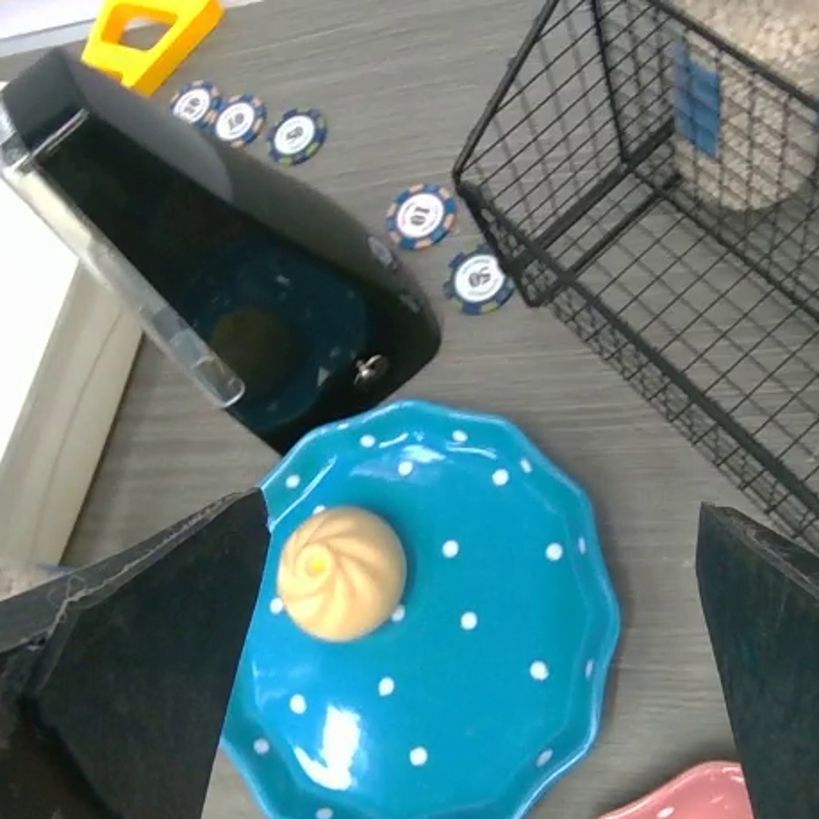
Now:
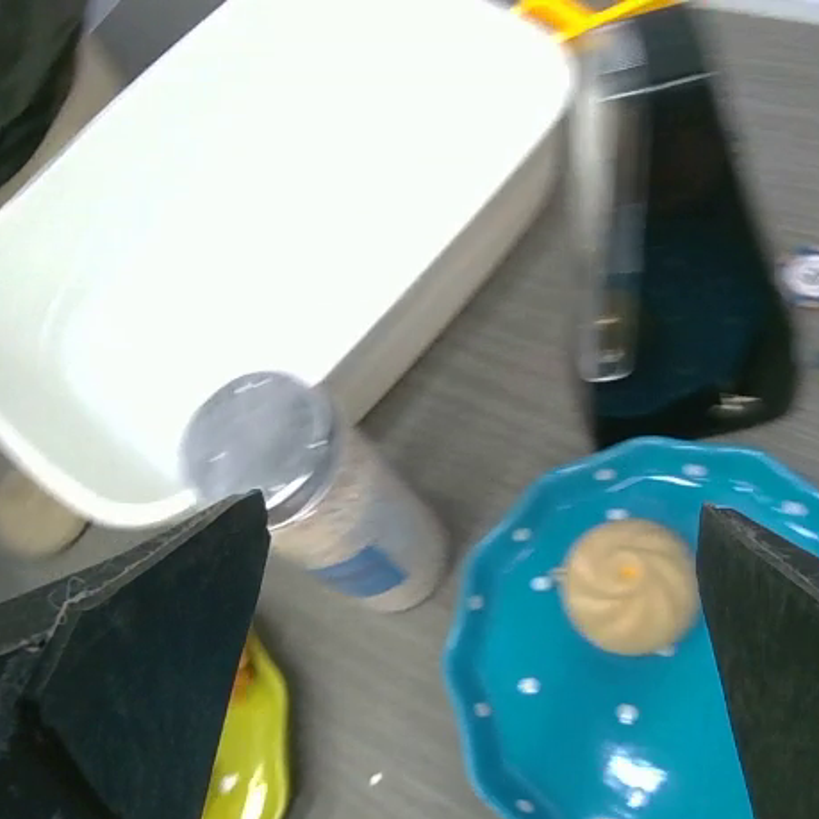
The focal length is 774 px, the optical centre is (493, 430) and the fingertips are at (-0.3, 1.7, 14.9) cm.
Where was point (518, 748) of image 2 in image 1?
[306, 764]
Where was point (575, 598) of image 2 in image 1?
[292, 607]
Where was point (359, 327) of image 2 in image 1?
out of view
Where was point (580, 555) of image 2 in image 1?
[282, 566]
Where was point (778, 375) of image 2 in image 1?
[413, 322]
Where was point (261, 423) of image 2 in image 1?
out of view
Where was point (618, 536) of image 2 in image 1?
[307, 534]
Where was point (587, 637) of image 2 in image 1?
[319, 636]
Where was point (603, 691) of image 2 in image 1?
[359, 675]
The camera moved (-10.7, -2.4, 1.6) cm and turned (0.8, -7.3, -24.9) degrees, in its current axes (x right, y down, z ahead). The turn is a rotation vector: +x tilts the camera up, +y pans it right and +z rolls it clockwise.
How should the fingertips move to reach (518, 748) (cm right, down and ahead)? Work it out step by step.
Match in image 1: (306, 764)
Lens distortion: small
With the camera's turn undone = (306, 764) rotated by (-0.8, 7.3, 24.9) degrees = (283, 679)
Parallax in x = 283 − 518 = -235 px
Pixels from centre = 283 − 493 = -210 px
Depth = (focal length × move right − pixels from centre × move ahead) ÷ parallax = (774 × (-10.7) − (-210) × 1.6) ÷ (-235) = (-8281.8 − (-336)) ÷ (-235) = -7945.8 ÷ (-235) = 33.8 cm
Right of the camera = (x − centre x) × depth ÷ focal length = (518 − 493) × 33.8 ÷ 774 = 1.1 cm
Down from the camera = (y − centre y) × depth ÷ focal length = (748 − 430) × 33.8 ÷ 774 = 13.9 cm
Offset = (right, down, depth) − fingertips = (1.1, 13.9, 33.8) − (-0.3, 1.7, 14.9) = (1.4, 12.2, 18.9) cm
Between the fingers? no
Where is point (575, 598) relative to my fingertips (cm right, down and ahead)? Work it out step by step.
Match in image 1: (292, 607)
Lens distortion: small
With the camera's turn undone = (292, 607) rotated by (-0.8, 7.3, 24.9) degrees = (335, 535)
Parallax in x = 335 − 575 = -240 px
Pixels from centre = 335 − 493 = -158 px
Depth = (focal length × move right − pixels from centre × move ahead) ÷ parallax = (774 × (-10.7) − (-158) × 1.6) ÷ (-240) = (-8281.8 − (-252.8)) ÷ (-240) = -8029 ÷ (-240) = 33.5 cm
Right of the camera = (x − centre x) × depth ÷ focal length = (575 − 493) × 33.5 ÷ 774 = 3.5 cm
Down from the camera = (y − centre y) × depth ÷ focal length = (598 − 430) × 33.5 ÷ 774 = 7.3 cm
Offset = (right, down, depth) − fingertips = (3.5, 7.3, 33.5) − (-0.3, 1.7, 14.9) = (3.8, 5.6, 18.6) cm
Between the fingers? no
